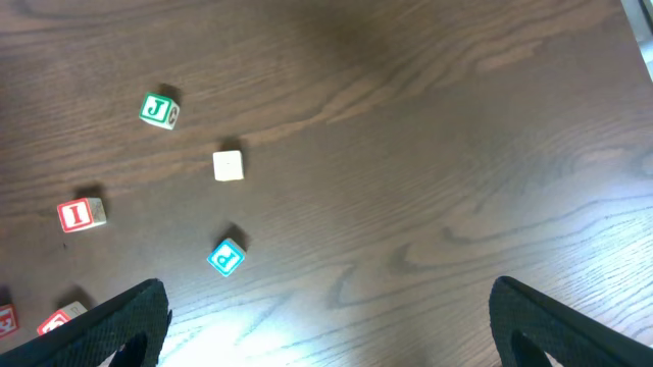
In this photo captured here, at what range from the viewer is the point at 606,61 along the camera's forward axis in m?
0.496

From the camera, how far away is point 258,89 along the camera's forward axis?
417 millimetres

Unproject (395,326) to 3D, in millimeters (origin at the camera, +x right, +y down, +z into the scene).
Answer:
(92, 185, 422)

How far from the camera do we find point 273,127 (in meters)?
0.417

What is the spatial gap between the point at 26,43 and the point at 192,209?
27.1cm

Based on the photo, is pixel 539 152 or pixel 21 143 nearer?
pixel 21 143

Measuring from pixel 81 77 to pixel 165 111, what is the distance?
0.393 feet

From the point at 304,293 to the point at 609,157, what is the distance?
0.486m

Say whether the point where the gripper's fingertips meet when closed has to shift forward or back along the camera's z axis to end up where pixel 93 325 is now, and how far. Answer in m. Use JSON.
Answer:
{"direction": "back", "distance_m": 0.027}

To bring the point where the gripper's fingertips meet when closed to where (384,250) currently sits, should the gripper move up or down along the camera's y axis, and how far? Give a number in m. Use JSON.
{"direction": "down", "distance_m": 0.053}

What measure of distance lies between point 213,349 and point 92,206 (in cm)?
21.2

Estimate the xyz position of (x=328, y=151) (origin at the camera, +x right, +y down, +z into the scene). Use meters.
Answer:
(0.006, -0.039, 0.425)

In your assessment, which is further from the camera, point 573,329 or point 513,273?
point 513,273

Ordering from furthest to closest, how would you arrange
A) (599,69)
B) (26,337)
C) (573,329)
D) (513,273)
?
(599,69), (513,273), (26,337), (573,329)

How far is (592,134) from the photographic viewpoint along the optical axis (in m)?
0.484

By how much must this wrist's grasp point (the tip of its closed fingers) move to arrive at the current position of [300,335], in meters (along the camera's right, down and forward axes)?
(-0.028, 0.154, 0.309)

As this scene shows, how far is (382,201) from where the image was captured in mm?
431

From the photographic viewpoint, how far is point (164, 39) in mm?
405

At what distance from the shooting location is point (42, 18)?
0.386 meters

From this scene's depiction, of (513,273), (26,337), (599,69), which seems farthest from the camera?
(599,69)

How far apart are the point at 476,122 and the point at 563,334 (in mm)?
441

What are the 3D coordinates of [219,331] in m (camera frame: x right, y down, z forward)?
(-0.123, 0.178, 0.391)

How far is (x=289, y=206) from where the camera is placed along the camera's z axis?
1.355 feet

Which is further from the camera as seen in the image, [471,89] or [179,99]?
[471,89]

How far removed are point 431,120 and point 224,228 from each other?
303mm

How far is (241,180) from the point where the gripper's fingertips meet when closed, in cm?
32.9

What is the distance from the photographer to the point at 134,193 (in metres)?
0.388
